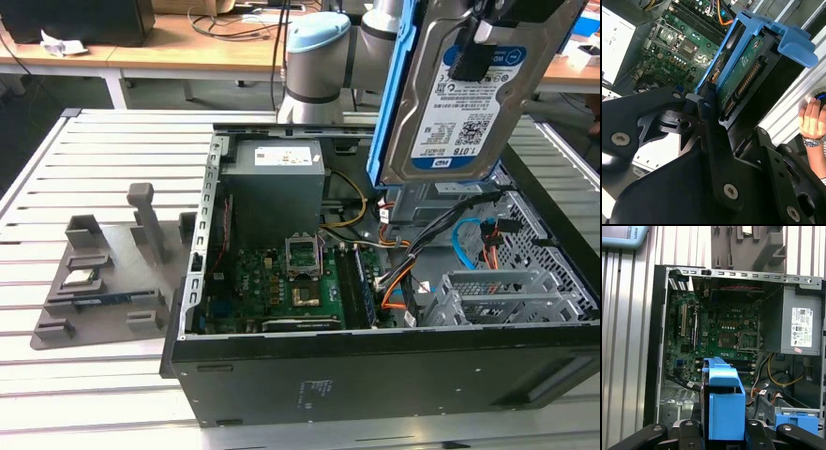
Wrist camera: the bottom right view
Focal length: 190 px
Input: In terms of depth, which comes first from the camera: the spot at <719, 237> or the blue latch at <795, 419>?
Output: blue latch at <795, 419>
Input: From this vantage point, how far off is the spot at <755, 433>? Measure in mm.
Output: 100
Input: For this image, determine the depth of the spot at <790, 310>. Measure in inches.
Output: 14.9
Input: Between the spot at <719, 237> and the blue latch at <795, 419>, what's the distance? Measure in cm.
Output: 50.0
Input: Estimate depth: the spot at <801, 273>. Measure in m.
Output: 0.550
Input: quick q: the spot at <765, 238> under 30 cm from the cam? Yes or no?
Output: No.
